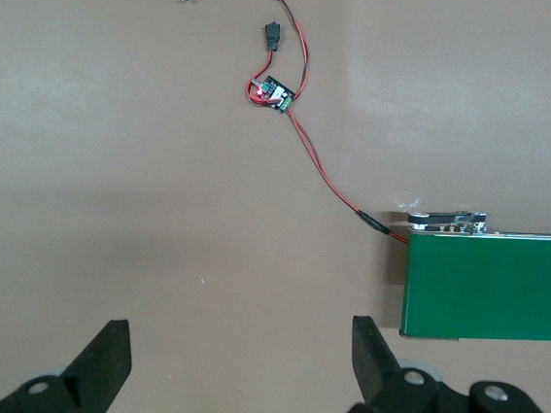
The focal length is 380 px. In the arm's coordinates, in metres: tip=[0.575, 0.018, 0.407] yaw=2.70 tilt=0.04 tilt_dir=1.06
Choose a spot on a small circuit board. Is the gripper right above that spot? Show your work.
Small circuit board: pixel (280, 96)
Going straight down, the gripper lands at: (261, 191)
Offset right in the picture ≈ 0.030 m
Offset up in the picture ≈ 0.140 m
Picture right, in the arm's axes = (cos(yaw), sin(yaw)) = (cos(2.70), sin(2.70)) = (-0.904, 0.427)
Picture up, in the arm's axes = (-sin(yaw), cos(yaw)) = (-0.427, -0.904)
Move = offset right · picture right + offset up · picture up = 0.030 · (-0.904, 0.427) + 0.140 · (-0.427, -0.904) = (-0.087, -0.114) m
New position = tip + move = (0.575, 0.018) + (-0.087, -0.114) = (0.488, -0.096) m
Length of the move = √((-0.087)² + (-0.114)²) = 0.143 m
Lined up (within 0.02 m)? 0.143 ≥ 0.02, so no
